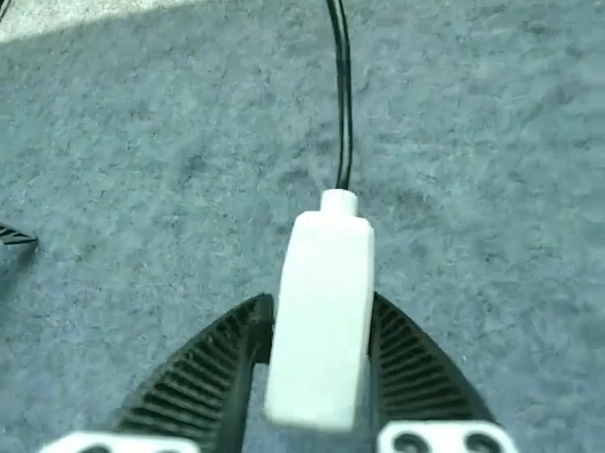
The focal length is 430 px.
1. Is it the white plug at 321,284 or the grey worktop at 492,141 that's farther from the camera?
grey worktop
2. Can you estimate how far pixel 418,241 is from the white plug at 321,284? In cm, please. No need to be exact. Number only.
6
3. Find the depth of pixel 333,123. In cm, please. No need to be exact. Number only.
19
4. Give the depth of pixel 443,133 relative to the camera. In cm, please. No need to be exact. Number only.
17
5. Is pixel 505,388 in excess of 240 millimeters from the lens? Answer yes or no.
no
